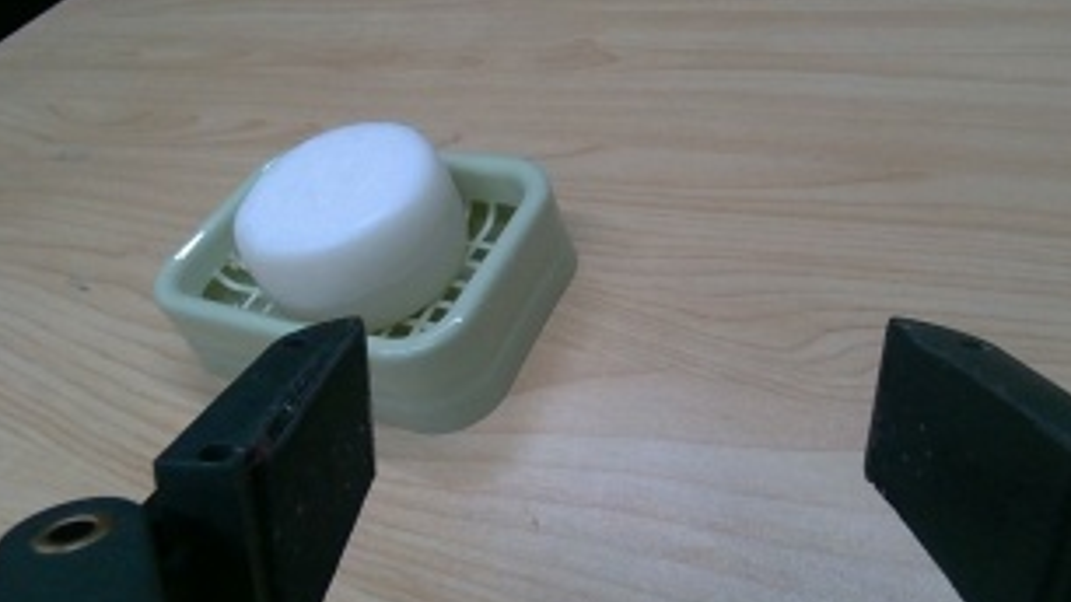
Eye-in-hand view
Turning the picture 90 degrees anticlockwise into portrait, which half would hold the round white soap bar, the top or bottom?
Answer: bottom
In standard image coordinates, is the x value of the round white soap bar greater than half the image width?
Answer: no
